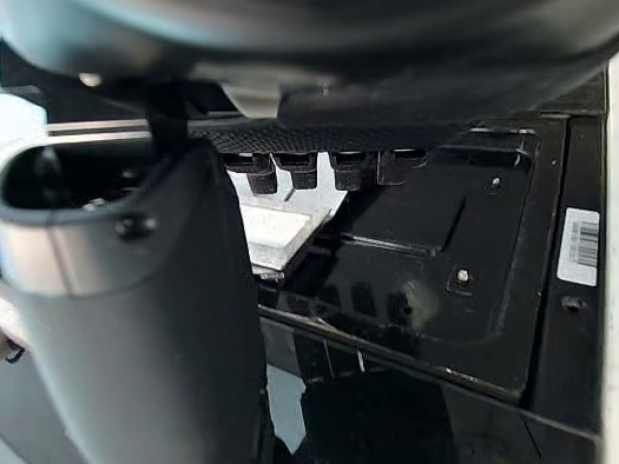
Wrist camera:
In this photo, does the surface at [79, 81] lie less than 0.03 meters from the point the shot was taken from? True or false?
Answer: False.
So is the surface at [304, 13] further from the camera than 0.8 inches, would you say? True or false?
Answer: True.
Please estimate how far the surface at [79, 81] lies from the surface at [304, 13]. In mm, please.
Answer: 34 millimeters.
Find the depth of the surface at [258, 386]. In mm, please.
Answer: 70 millimeters.
